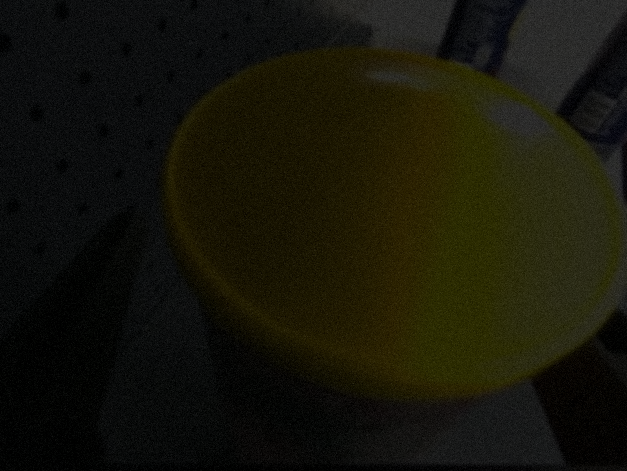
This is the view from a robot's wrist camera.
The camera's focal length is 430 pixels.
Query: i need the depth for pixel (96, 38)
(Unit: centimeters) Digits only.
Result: 16.2
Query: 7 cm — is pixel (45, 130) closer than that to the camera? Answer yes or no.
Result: No
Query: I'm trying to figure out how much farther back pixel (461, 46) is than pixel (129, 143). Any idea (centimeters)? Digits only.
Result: 21.4
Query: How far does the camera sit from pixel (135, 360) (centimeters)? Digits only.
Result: 25.8
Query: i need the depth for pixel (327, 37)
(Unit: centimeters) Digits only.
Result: 40.0
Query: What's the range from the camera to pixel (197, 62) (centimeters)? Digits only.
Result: 22.7
